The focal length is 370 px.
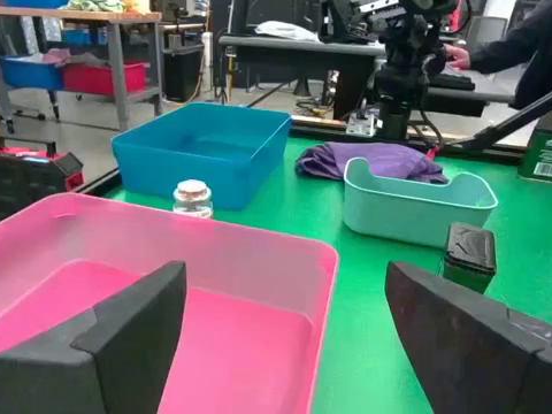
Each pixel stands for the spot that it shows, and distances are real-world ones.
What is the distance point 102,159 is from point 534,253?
2959 mm

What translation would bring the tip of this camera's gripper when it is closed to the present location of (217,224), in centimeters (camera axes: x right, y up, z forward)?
(-5.0, 0.6, 18.5)

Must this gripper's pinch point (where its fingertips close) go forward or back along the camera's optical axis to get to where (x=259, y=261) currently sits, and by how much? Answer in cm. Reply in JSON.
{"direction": "forward", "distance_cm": 18.7}

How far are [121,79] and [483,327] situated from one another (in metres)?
3.247

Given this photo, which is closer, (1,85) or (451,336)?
(451,336)

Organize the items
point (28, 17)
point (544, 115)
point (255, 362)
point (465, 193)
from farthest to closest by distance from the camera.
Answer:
point (28, 17) → point (544, 115) → point (465, 193) → point (255, 362)

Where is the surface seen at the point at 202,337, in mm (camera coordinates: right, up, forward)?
(-56, -99, 277)

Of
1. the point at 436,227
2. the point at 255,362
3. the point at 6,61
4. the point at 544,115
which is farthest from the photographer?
the point at 6,61

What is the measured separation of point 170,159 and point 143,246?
0.148 metres

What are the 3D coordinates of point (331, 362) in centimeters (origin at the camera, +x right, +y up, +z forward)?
(4.0, -11.3, 27.0)

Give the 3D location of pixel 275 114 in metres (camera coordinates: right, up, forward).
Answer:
(-0.002, 0.157, 0.633)

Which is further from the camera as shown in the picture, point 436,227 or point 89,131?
point 89,131

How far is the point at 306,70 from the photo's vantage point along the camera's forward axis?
109.0cm

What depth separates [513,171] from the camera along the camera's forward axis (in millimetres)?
645

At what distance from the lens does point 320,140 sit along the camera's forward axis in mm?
730

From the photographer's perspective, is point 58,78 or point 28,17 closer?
point 58,78

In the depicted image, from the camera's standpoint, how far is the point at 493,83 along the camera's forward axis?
104.6 centimetres

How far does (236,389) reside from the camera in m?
0.242

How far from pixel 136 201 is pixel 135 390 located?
1.365 feet

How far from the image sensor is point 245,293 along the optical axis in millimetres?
311

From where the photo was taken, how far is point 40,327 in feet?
0.884

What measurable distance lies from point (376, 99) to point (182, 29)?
5.425 meters

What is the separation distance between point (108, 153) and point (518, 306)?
309.5 cm

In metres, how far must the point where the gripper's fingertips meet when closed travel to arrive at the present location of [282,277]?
0.190

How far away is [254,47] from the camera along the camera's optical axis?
3.474ft

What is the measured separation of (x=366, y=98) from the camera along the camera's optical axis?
3.231 ft

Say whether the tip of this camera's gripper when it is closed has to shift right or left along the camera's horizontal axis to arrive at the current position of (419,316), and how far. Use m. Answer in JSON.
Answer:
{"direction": "right", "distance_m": 0.030}
